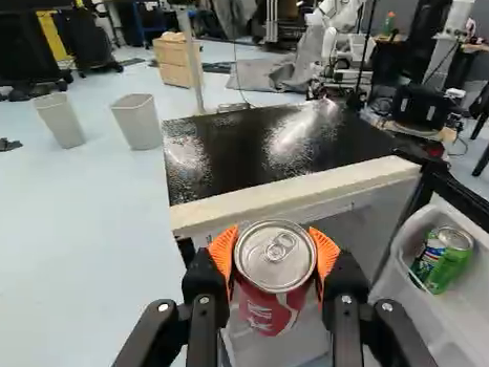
In the wrist camera image, does the red can at (276, 277) need to be moved right or left to be at the green can at (443, 260)?
right
Image question: is the fridge at (293, 195) up or down from the green can at (443, 260)?
up
Image-space vertical direction needed to move the red can at (276, 277) onto the fridge at (293, 195): up or down?
up
Is the red can at (276, 277) a place that the green can at (443, 260) reaches by moving closer to the camera or farther from the camera?
closer
hey, in this photo is the fridge at (293, 195) on the left or right side of the green can at (443, 260)?
left
What is the depth of the fridge at (293, 195) relative to the red can at (276, 277), as seen from the camera: farther or closer?
farther
